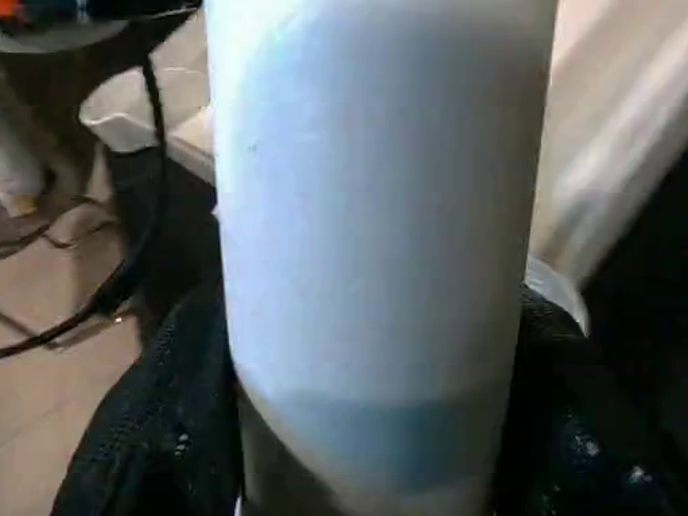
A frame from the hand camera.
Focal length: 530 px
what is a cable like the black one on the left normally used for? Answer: it's normally used to carry power or signals between devices.
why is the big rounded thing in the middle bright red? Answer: it isn't red, it's mostly white with a bluish tint.
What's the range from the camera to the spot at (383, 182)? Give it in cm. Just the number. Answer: 5.6
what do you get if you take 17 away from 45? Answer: 45 minus 17 is 28.
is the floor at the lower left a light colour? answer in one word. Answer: yes
